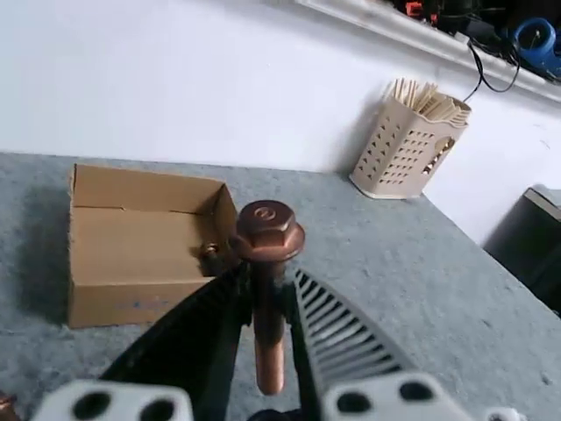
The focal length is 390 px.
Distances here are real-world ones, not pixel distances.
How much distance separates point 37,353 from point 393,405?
0.296 meters

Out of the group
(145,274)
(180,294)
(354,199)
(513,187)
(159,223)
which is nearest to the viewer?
(180,294)

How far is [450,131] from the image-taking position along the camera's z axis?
2.285ft

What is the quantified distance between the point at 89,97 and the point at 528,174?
1.017 m

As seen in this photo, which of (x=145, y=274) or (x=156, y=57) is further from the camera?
(x=156, y=57)

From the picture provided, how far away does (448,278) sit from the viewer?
0.594 meters

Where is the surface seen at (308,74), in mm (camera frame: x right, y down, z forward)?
(39, -195, 574)

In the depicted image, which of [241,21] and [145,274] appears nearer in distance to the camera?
[145,274]

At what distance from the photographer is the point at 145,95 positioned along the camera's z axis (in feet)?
1.574

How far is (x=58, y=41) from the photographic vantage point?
408 mm

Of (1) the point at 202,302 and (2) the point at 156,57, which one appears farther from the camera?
(2) the point at 156,57

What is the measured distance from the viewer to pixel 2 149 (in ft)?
1.463

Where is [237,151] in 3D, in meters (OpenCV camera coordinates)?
(-0.066, -0.088, 0.598)

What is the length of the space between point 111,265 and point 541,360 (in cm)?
52.9

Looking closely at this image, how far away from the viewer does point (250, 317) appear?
126 millimetres

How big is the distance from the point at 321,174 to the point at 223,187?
1.011 ft

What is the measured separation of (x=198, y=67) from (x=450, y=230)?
53.7 cm

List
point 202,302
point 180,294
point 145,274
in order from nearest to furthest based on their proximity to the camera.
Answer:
point 202,302 < point 180,294 < point 145,274

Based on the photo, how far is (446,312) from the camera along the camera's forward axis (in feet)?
1.700

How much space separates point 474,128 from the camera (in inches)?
31.80

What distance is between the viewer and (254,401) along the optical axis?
31.6cm

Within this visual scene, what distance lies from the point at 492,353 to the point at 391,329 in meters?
0.141

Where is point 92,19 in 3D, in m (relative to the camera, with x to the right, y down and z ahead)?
(-0.195, -0.196, 0.410)
